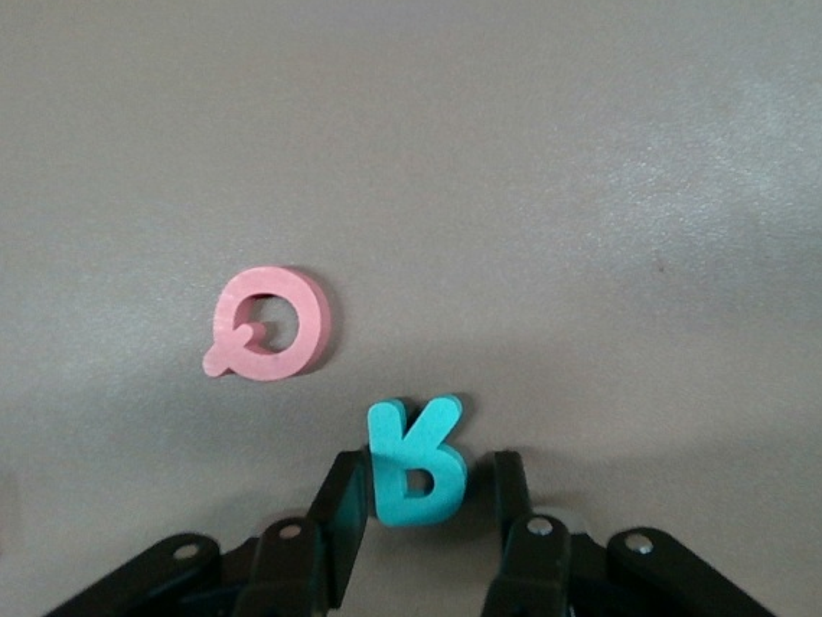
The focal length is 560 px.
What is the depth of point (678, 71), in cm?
15.8
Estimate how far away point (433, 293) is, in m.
0.161
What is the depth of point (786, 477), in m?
0.151
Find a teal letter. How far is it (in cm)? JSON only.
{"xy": [398, 451], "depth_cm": 15.2}
